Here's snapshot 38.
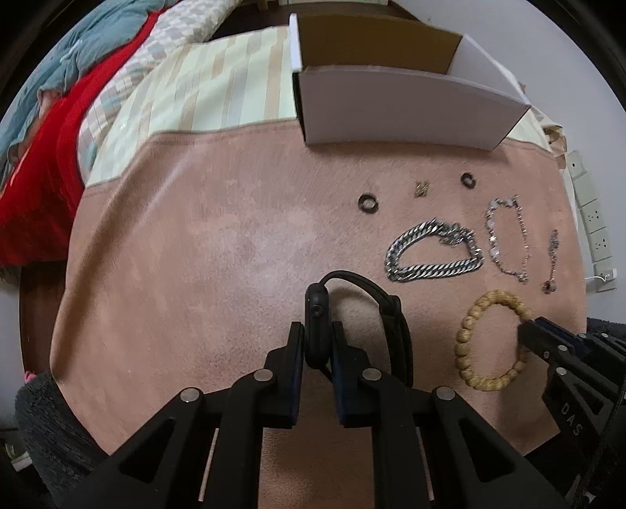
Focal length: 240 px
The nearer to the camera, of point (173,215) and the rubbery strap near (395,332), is the rubbery strap near (395,332).
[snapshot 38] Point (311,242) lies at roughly 5.9 inches from the camera.
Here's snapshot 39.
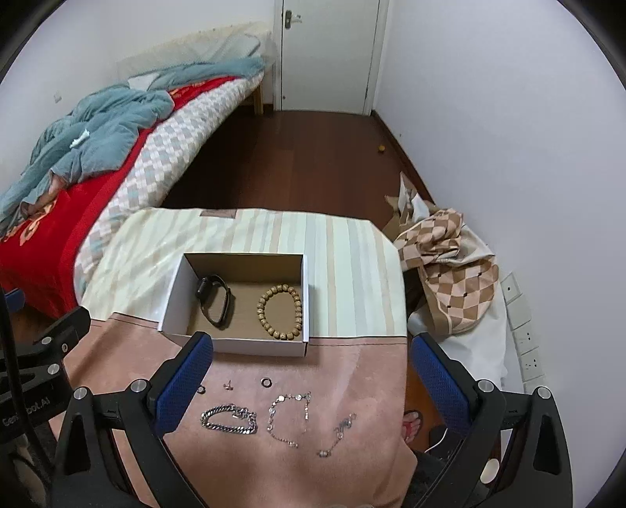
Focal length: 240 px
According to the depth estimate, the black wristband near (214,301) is 13.5 inches from the camera.
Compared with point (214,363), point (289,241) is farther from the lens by 5.0 inches.
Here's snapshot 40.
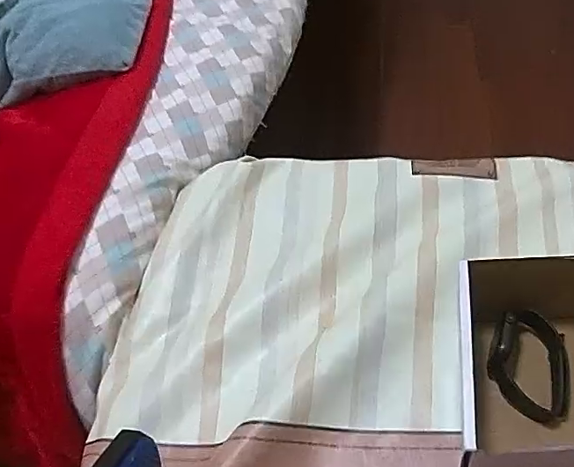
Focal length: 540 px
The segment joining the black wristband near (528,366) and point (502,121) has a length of 37.6 inches.
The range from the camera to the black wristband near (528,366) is 12.7 inches.
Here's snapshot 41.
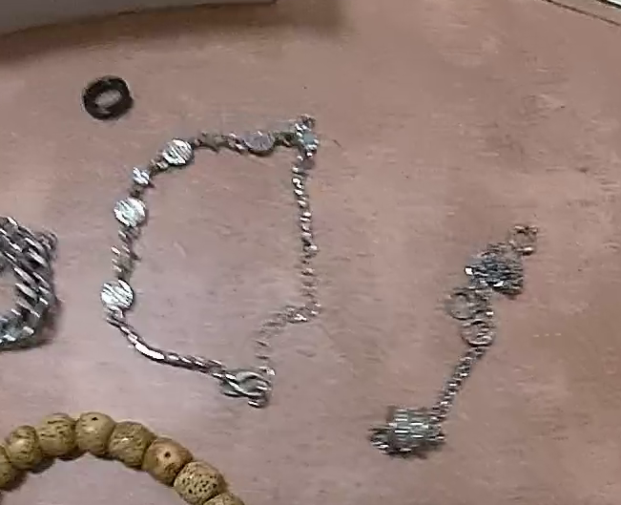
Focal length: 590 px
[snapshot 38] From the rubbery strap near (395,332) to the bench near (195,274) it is 5.1 inches.
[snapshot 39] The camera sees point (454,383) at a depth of 2.6 inches.
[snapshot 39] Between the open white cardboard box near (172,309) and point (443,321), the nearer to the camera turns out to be the open white cardboard box near (172,309).
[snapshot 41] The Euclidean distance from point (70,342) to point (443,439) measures 3.6 inches.
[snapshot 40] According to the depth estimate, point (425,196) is 17.1 inches from the camera.
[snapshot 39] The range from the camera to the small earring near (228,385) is 10.7 inches.
